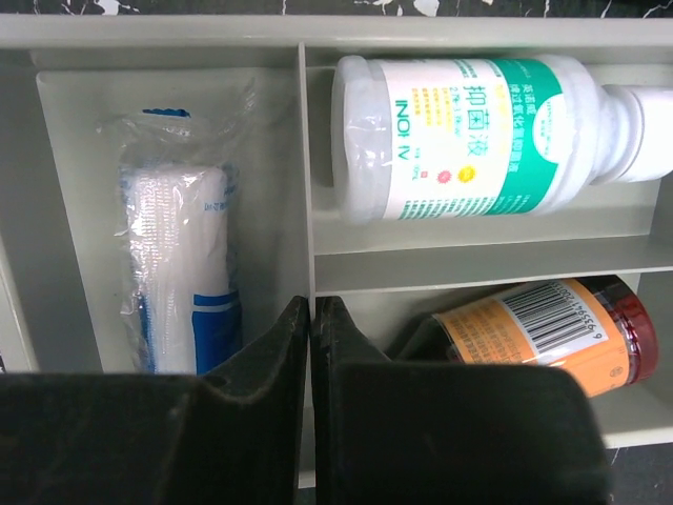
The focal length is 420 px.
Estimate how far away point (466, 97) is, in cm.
10.0
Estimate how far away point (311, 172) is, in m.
0.142
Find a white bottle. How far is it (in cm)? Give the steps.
Location: (437, 137)
Edge pixels: (502, 59), (502, 213)
Size in pixels = 213 − 59 = 154 px
Real size ≈ 4.0 cm
Depth = focal length × real size ÷ size in pixels = 420 × 4.0 ÷ 154 = 10.9 cm
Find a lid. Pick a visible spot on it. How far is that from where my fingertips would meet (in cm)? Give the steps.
Where the fingertips would meet: at (314, 303), depth ≈ 14.9 cm
Lid: at (653, 162), depth ≈ 11.7 cm
Ahead = object depth − fingertip depth = 11.7 − 14.9 = -3.2 cm
Right of the fingertips ≈ 9.9 cm
Down from the fingertips ≈ -4.4 cm
Total distance = √(ahead² + right² + down²) = √((-3.2)² + 9.9² + (-4.4)²) = 11.3 cm
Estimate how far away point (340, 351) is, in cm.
9.0
